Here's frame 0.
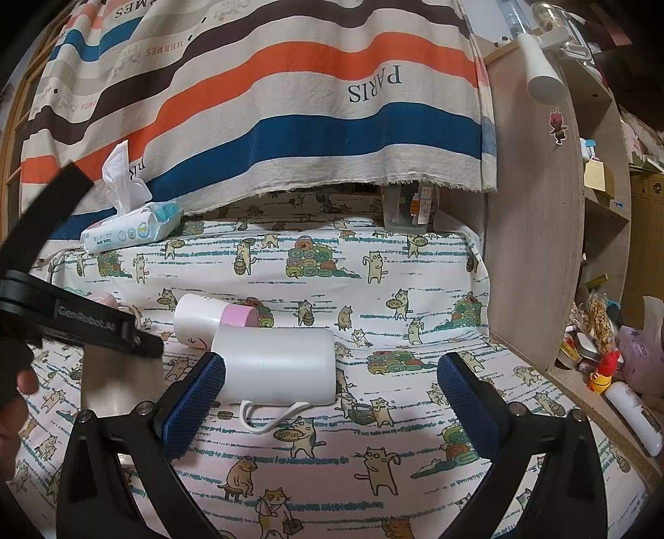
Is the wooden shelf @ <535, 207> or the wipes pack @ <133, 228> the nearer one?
wooden shelf

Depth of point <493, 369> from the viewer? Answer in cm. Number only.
27.2

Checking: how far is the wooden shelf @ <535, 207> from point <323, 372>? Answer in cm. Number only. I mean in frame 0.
34.7

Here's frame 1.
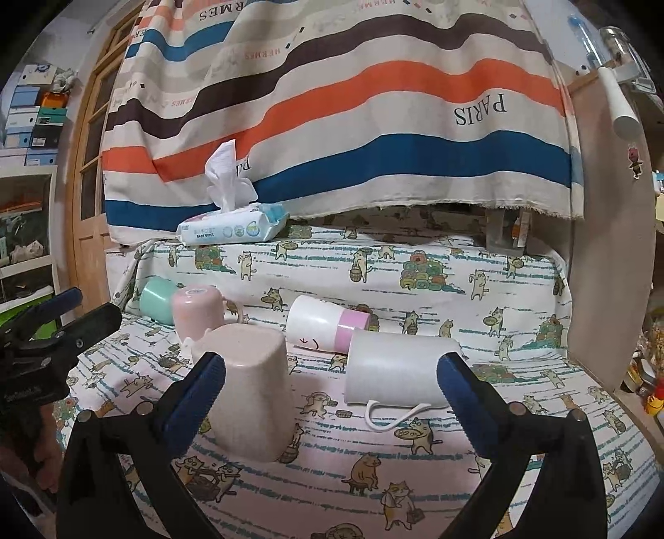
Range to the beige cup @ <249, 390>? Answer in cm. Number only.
15.2

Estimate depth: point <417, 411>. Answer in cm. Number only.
21.2

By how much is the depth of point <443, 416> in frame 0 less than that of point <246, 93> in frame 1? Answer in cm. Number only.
20.2

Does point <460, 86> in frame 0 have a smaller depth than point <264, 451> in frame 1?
Nope

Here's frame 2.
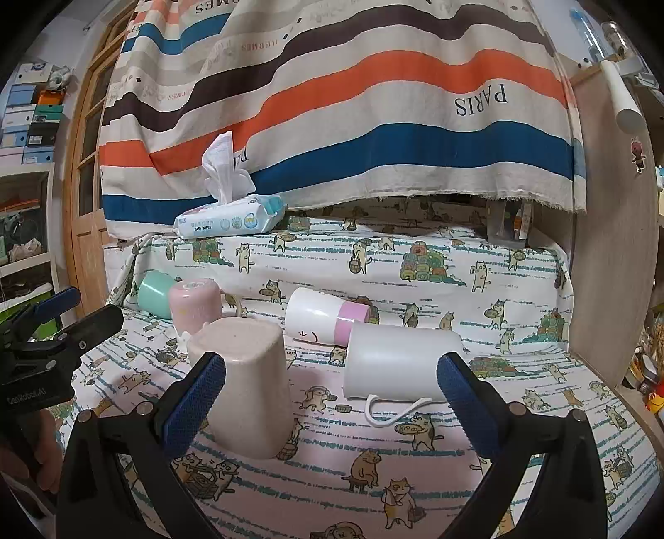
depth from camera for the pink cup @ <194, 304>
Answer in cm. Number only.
30.9

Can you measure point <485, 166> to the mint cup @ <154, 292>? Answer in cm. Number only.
63.2

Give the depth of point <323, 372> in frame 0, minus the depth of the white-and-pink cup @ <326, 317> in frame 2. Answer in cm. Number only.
-12.8

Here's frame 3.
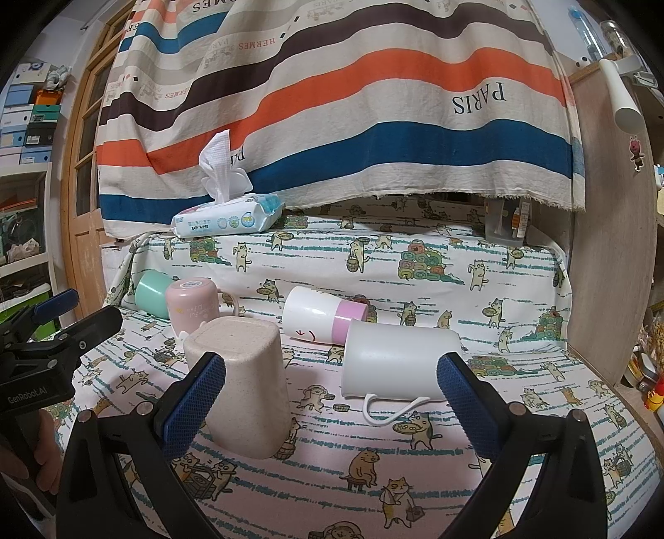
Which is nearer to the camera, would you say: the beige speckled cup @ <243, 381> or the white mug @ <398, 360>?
beige speckled cup

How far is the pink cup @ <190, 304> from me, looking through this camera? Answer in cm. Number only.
30.5

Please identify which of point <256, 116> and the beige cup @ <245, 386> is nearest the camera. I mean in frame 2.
beige cup @ <245, 386>

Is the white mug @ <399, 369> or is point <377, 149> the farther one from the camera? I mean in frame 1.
point <377, 149>

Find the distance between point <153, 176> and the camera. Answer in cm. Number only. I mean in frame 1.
42.6

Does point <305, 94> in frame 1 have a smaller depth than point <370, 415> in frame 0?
Nope

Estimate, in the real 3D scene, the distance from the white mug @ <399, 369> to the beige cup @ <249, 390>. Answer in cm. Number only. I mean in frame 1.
13.2

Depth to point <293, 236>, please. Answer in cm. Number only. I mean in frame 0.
37.1

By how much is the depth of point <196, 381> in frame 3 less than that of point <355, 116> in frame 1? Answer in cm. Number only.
28.6

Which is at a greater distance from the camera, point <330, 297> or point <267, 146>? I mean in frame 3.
point <267, 146>

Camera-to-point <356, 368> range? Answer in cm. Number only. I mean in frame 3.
21.5

